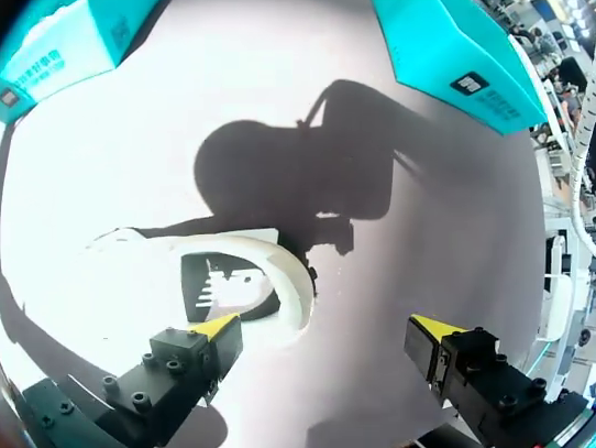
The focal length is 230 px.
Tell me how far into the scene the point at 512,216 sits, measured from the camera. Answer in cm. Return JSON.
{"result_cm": 35.3}
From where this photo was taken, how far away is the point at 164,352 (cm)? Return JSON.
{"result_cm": 6.6}
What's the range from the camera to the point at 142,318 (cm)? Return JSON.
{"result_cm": 19.1}
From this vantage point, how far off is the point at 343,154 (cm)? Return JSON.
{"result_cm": 25.4}
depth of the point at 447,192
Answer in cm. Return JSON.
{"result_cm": 29.3}
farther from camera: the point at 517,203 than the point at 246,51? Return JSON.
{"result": true}
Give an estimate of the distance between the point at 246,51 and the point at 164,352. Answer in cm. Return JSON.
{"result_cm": 31.4}
